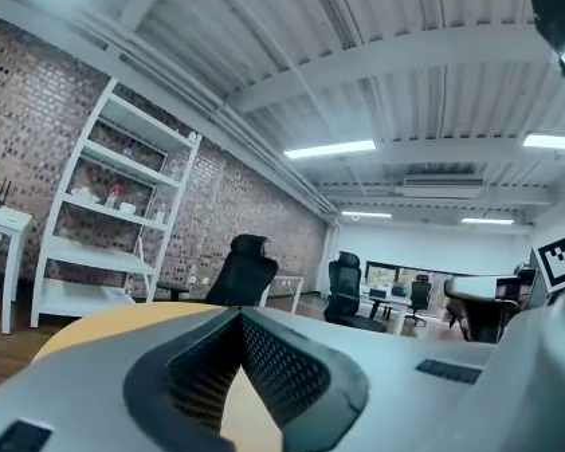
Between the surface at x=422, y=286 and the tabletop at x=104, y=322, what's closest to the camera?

the tabletop at x=104, y=322

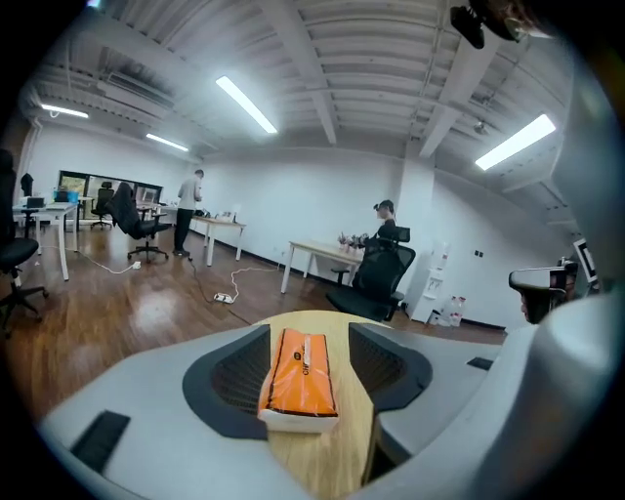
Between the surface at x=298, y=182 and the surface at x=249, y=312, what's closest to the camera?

the surface at x=249, y=312

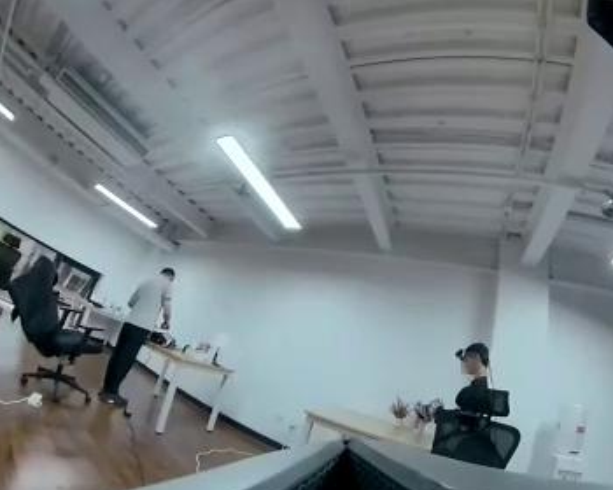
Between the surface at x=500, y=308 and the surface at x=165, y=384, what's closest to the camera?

the surface at x=500, y=308

